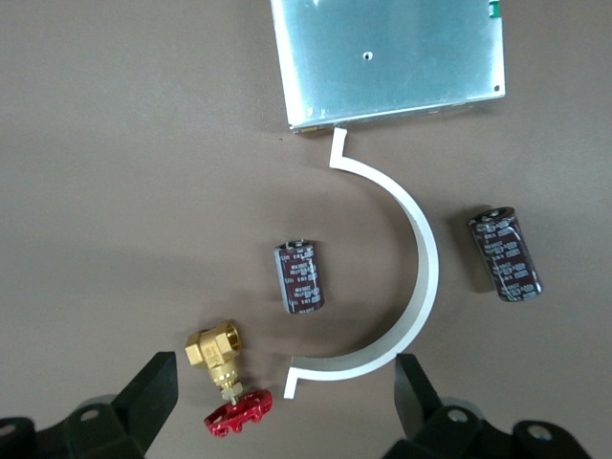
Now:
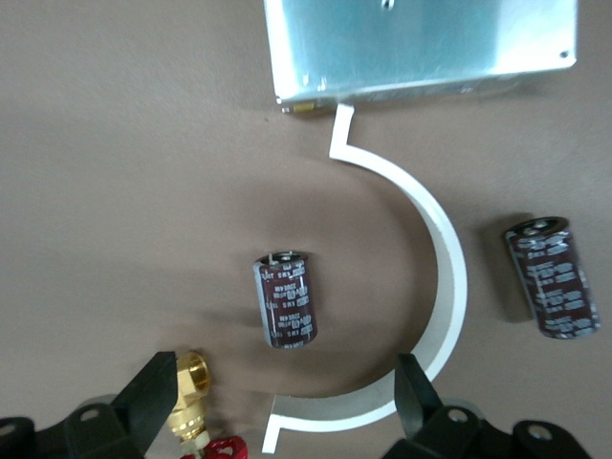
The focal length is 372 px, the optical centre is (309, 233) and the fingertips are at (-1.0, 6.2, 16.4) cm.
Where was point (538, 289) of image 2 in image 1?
[494, 263]
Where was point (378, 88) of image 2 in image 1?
[363, 116]
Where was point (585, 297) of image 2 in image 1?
[528, 268]
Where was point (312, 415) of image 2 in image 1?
[322, 368]
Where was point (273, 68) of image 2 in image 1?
[287, 104]
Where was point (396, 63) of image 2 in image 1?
[375, 98]
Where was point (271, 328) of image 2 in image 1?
[289, 298]
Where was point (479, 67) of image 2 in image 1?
[436, 99]
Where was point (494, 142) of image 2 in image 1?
[458, 150]
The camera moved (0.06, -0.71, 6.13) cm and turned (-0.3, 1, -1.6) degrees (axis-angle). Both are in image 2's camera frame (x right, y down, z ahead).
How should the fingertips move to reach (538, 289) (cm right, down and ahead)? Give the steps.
Same point in image 1: (494, 263)
Lens distortion: small
With the camera's turn undone = (494, 263) rotated by (0.3, -1, 1.6) degrees = (485, 266)
Disparity in x = 485 − 538 = -53 px
Pixels from centre = 485 − 309 = 176 px
Depth = (focal length × move right − pixels from centre × move ahead) ÷ disparity = (372 × 0.06 − 176 × 6.13) ÷ (-53) = (22.32 − 1078.88) ÷ (-53) = -1056.56 ÷ (-53) = 19.9 cm
Right of the camera ≈ 12.4 cm
Down from the camera ≈ 3.0 cm
From the fingertips = (right, down, depth) − fingertips = (12.4, 3.0, 19.9) − (-1.0, 6.2, 16.4) = (13.4, -3.2, 3.5) cm
Would the fingertips close on that exact spot? no
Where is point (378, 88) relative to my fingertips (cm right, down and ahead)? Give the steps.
Same point in image 1: (363, 116)
Lens distortion: small
With the camera's turn undone = (363, 116) rotated by (0.3, -1, 1.6) degrees = (360, 116)
Disparity in y = 116 − 88 = 28 px
Pixels from centre = 116 − 233 = -117 px
Depth = (focal length × move down − pixels from centre × move ahead) ÷ disparity = (372 × (-0.71) − (-117) × 6.13) ÷ 28 = (-264.12 − (-717.21)) ÷ 28 = 453.09 ÷ 28 = 16.2 cm
Right of the camera = (x − centre x) × depth ÷ focal length = (378 − 309) × 16.2 ÷ 372 = 3.0 cm
Down from the camera = (y − centre y) × depth ÷ focal length = (88 − 233) × 16.2 ÷ 372 = -6.3 cm
From the fingertips = (right, down, depth) − fingertips = (3.0, -6.3, 16.2) − (-1.0, 6.2, 16.4) = (4.0, -12.5, -0.2) cm
Would the fingertips close on that exact spot? no
